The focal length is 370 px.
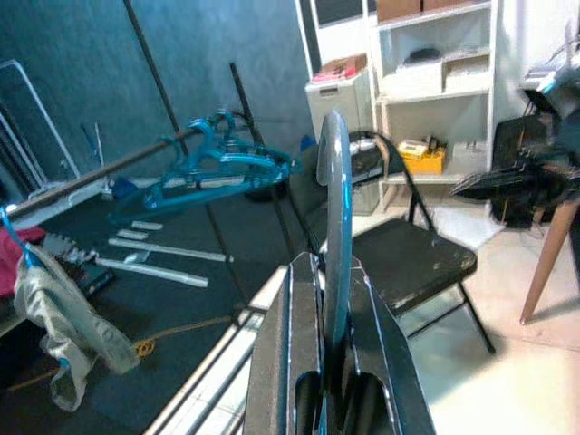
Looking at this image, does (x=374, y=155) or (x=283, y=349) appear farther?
(x=374, y=155)

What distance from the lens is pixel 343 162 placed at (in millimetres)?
75

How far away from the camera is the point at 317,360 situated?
6.7 centimetres

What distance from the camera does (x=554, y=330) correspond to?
1132 millimetres

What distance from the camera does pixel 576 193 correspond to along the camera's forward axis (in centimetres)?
32.7

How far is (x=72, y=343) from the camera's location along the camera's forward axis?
55.2 cm

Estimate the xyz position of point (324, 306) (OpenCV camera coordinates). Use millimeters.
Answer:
(7, 19, 74)

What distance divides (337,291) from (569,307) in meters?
1.48

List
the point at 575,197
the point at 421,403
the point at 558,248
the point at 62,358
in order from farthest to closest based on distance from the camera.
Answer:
the point at 558,248 > the point at 62,358 > the point at 575,197 > the point at 421,403

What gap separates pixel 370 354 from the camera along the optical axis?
6.9 cm

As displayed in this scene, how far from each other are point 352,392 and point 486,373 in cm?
120.4

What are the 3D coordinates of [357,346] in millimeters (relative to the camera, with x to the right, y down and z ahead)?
(13, 25, 70)

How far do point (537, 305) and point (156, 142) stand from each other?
1299 mm

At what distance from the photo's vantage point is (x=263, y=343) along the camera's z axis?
0.08 metres

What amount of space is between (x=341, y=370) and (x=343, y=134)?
0.161 feet

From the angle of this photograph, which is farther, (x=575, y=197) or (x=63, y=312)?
(x=63, y=312)

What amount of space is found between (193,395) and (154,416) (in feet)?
0.42

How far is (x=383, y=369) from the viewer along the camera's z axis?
0.07 m

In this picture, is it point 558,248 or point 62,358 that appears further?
point 558,248

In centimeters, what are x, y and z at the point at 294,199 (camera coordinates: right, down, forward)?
(1.0, -4.3, 103.0)

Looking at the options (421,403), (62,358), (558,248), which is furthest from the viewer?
(558,248)

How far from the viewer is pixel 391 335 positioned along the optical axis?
0.07 m

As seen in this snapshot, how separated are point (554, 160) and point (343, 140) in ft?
1.12
